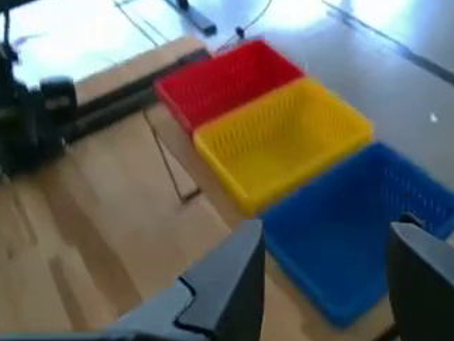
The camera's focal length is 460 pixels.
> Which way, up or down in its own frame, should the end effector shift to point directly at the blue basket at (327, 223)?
down
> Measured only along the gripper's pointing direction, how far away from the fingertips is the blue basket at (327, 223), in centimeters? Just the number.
31.1
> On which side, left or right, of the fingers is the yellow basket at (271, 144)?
left
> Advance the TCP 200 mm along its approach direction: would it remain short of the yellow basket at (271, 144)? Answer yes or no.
yes
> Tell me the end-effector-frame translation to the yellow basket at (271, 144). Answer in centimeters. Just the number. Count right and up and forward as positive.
[-2.7, -11.6, 41.4]
